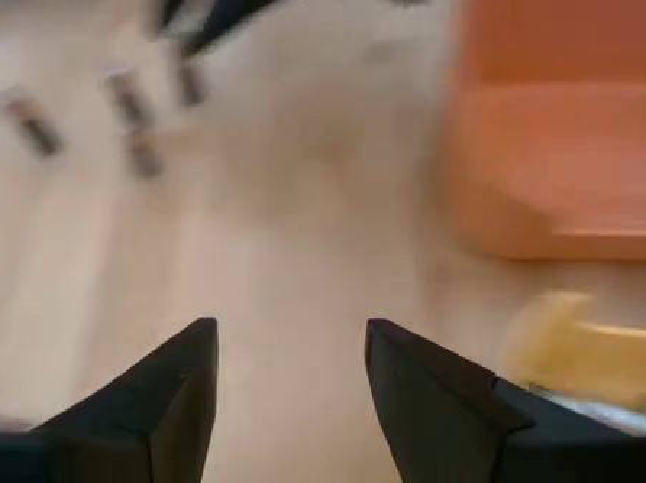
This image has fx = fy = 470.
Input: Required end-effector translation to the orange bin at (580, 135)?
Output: 0.19 m to the right; 0.03 m up; 0.19 m forward.
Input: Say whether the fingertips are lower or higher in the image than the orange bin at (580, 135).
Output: Lower.
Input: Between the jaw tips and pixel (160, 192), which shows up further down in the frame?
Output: The jaw tips.
